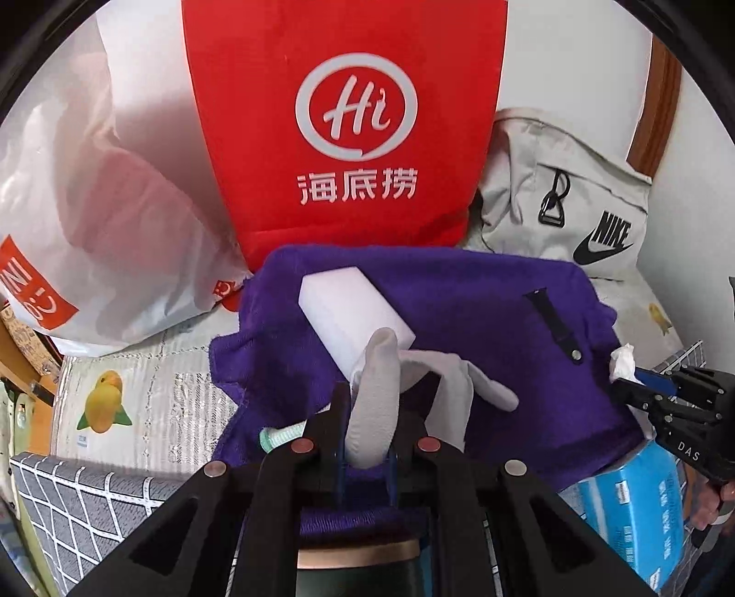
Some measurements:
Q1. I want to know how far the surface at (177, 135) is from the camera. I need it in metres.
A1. approx. 0.203 m

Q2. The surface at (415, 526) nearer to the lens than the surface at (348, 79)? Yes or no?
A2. yes

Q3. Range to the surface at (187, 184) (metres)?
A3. approx. 0.207 m

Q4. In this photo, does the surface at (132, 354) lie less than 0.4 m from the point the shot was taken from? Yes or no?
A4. yes

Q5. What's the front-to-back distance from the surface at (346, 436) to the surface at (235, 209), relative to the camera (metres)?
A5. approx. 0.126 m

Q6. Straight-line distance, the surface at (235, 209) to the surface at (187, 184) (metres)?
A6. approx. 0.068 m

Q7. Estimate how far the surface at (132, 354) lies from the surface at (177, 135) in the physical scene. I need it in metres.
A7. approx. 0.231 m

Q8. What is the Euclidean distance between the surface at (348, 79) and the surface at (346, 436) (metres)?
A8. approx. 0.202 m

